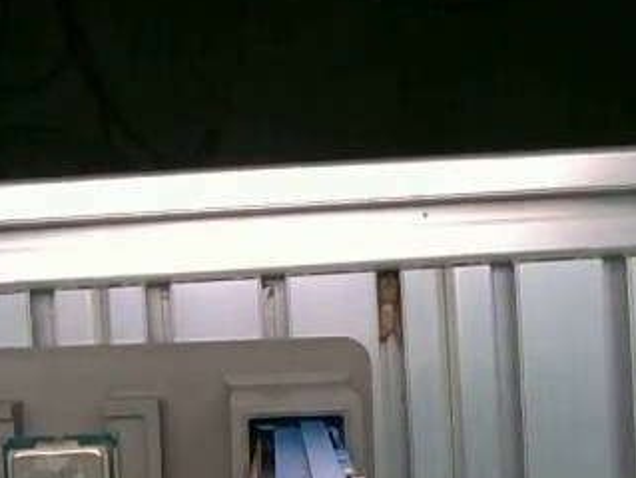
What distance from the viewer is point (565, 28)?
3.827ft

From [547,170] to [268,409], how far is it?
0.13 m

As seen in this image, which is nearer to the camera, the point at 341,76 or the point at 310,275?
the point at 310,275

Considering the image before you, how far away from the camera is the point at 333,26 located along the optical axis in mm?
1126

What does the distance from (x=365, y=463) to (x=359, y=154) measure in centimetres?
87.5

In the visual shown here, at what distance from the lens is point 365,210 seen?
0.28 m

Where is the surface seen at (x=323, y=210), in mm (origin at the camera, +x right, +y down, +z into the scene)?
(2, -10, 276)

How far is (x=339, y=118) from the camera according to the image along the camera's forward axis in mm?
1119

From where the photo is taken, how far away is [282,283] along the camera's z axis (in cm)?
27.4

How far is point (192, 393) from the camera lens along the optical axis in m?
0.26

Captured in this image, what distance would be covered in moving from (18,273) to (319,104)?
34.68 inches

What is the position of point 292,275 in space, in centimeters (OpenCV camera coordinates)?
(-0.9, 1.3, 27.4)

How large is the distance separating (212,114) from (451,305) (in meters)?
0.86

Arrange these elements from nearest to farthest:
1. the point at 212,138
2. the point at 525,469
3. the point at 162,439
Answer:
the point at 162,439, the point at 525,469, the point at 212,138

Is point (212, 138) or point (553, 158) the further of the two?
point (212, 138)

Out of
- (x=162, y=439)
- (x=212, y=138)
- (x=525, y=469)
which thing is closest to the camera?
(x=162, y=439)

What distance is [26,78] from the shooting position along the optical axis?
3.534ft

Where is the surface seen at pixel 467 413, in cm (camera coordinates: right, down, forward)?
(5.2, 6.1, 27.7)

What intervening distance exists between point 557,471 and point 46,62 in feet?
3.21

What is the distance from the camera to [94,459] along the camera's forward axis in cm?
24.3

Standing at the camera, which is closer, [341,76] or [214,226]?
[214,226]

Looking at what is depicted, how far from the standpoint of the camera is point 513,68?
115.4cm

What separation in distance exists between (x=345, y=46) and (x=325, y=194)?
2.914ft
